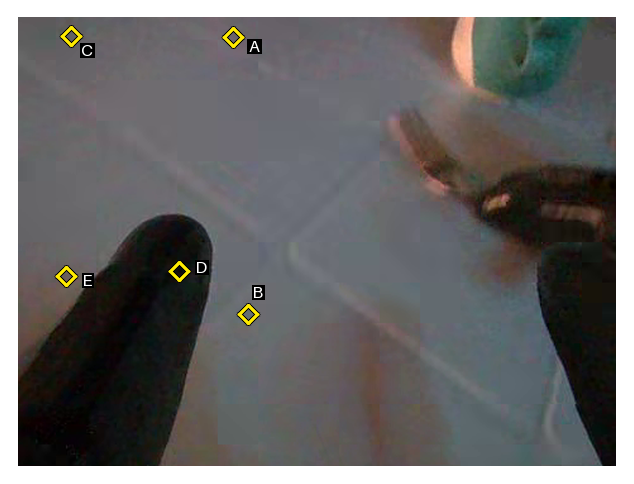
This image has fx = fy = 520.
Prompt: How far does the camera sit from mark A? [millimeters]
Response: 324 mm

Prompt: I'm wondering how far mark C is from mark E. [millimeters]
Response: 193 mm

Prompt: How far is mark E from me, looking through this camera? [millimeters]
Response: 172 mm

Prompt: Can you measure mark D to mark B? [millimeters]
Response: 87 mm

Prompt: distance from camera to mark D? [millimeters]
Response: 85 mm

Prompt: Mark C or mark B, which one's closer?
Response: mark B

